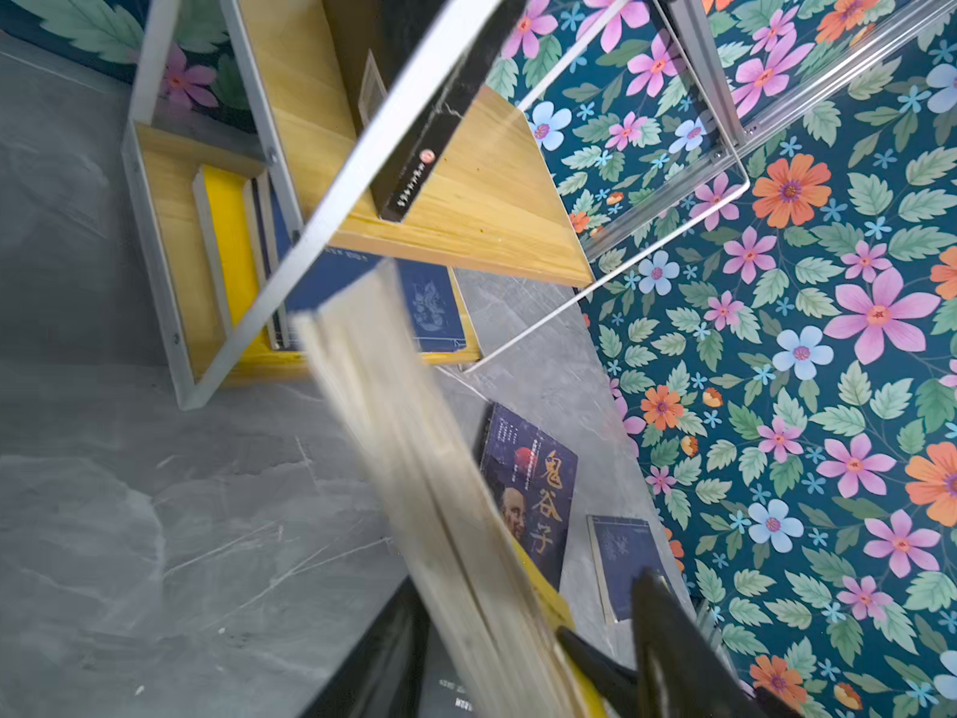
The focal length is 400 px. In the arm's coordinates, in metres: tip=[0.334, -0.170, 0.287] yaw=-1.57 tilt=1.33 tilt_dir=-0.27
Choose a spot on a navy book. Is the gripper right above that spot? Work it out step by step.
Navy book: at (526, 462)
Going straight down, the gripper lands at: (181, 694)
Gap right in the image ≈ 0.257 m
Gap up in the image ≈ 0.234 m
Image right, in the arm's axes = (cos(yaw), sin(yaw)) = (cos(-1.57), sin(-1.57)) = (0.001, -1.000)
Image up, in the arm's axes = (-sin(yaw), cos(yaw)) = (1.000, 0.001)
Move = gap right · image right + gap up · image up = 0.257 · (0.001, -1.000) + 0.234 · (1.000, 0.001) = (0.234, -0.257) m
Goal = tip + move = (0.334, -0.170) + (0.234, -0.257) = (0.568, -0.427) m
Distance to move = √(0.234² + (-0.257)²) = 0.348 m
Lined up (within 0.02 m)? 0.348 ≥ 0.02, so no
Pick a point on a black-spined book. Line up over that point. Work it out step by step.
Black-spined book: at (378, 28)
Going straight down, the gripper lands at: (181, 694)
Gap right in the image ≈ -0.093 m (measured parallel to the ground, though from here the point appears right of the landing spot)
Gap up in the image ≈ 0.190 m
Image right, in the arm's axes = (cos(yaw), sin(yaw)) = (cos(-1.57), sin(-1.57)) = (0.001, -1.000)
Image up, in the arm's axes = (-sin(yaw), cos(yaw)) = (1.000, 0.001)
Move = gap right · image right + gap up · image up = -0.093 · (0.001, -1.000) + 0.190 · (1.000, 0.001) = (0.190, 0.093) m
Goal = tip + move = (0.334, -0.170) + (0.190, 0.093) = (0.524, -0.077) m
Distance to move = √(0.190² + 0.093²) = 0.212 m
Lined up to begin with (within 0.02 m)? 0.212 ≥ 0.02, so no
